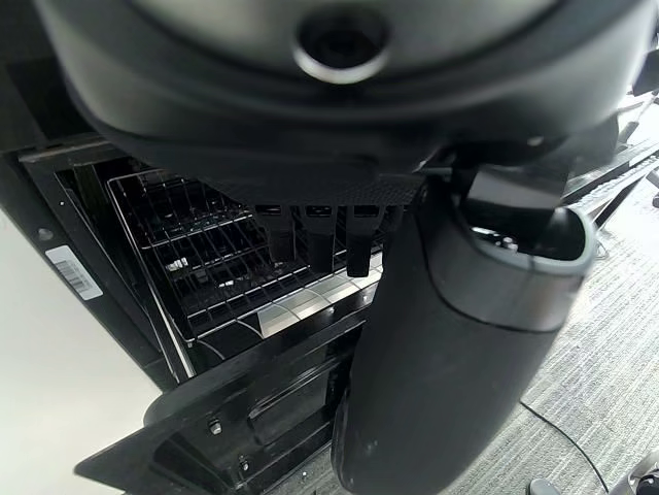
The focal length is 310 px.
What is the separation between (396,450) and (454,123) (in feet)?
0.265

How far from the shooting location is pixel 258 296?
0.466 m

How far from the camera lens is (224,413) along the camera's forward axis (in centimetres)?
17.4

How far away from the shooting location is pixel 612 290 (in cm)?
98.7

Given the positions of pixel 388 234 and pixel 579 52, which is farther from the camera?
pixel 388 234

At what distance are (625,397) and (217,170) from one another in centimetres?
110.4

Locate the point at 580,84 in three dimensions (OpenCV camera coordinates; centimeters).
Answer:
(3.4, -2.5, 4.4)

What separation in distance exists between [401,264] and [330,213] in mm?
61

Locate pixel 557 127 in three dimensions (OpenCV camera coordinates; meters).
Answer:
(0.034, -0.021, 0.050)

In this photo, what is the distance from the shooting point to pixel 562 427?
2.473 ft

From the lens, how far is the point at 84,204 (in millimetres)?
268

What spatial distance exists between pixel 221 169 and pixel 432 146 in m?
0.040

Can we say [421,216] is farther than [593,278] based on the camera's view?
No

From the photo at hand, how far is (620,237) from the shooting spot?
3.724 ft

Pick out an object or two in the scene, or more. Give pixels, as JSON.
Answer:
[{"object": "rack", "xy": [197, 259]}]

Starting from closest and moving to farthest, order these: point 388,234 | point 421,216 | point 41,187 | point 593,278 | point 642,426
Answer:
point 421,216 < point 388,234 < point 41,187 < point 642,426 < point 593,278

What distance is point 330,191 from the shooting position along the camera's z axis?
7.7 cm

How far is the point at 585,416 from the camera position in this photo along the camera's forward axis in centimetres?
76.7
